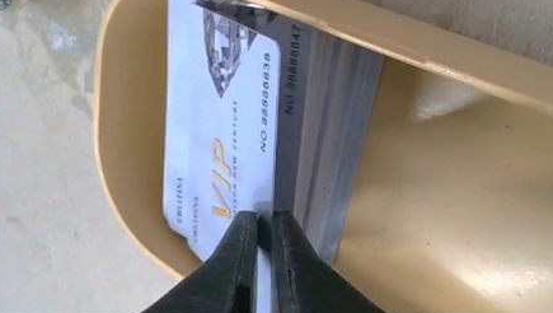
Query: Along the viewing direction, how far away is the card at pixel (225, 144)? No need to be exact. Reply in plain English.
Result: The card at pixel (225, 144) appears at a camera distance of 16 cm.
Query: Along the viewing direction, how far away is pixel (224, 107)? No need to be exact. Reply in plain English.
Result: Pixel (224, 107) appears at a camera distance of 15 cm.
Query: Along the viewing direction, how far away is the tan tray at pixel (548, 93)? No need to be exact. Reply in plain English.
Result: The tan tray at pixel (548, 93) appears at a camera distance of 11 cm.
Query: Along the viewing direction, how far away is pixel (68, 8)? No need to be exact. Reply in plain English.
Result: Pixel (68, 8) appears at a camera distance of 25 cm.
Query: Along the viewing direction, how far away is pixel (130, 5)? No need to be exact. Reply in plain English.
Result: Pixel (130, 5) appears at a camera distance of 17 cm.
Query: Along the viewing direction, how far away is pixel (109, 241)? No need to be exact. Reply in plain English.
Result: Pixel (109, 241) appears at a camera distance of 29 cm.
